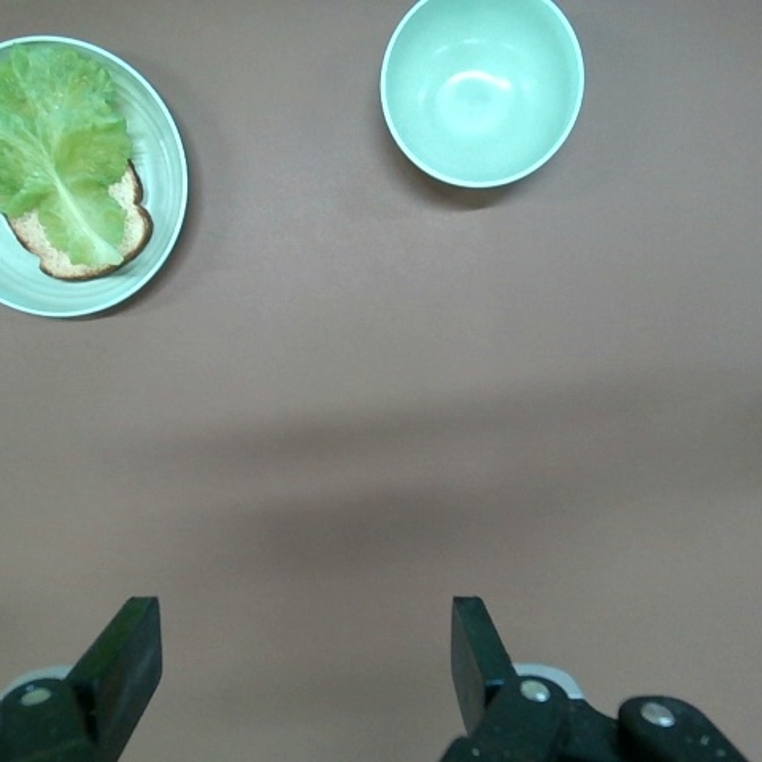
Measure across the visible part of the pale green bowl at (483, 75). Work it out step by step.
Physical size ≈ 13.5 cm
Edges: (381, 93), (581, 93)
Size in pixels = 581 - 381 = 200 px
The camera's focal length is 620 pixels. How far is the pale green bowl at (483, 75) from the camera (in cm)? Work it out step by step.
Depth = focal length × physical size / size in pixels = 620 × 13.5 / 200 = 41.9 cm
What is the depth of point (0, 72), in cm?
43.3
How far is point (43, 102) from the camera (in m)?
0.432
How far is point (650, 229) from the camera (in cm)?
46.9
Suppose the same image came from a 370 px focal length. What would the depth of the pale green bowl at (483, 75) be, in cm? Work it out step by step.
Depth = focal length × physical size / size in pixels = 370 × 13.5 / 200 = 25.0 cm
